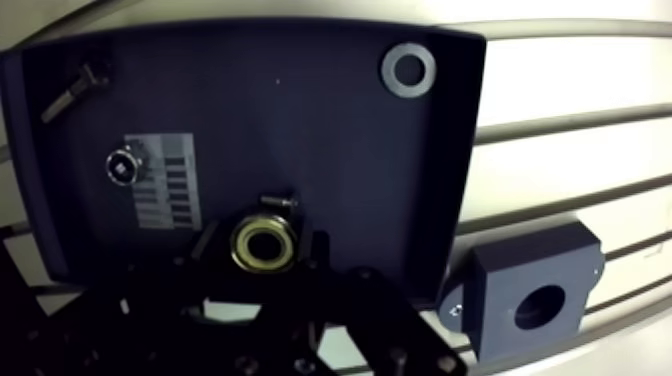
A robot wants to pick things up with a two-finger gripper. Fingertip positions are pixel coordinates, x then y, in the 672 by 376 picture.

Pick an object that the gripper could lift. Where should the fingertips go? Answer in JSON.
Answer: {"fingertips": [[106, 129], [158, 197]]}

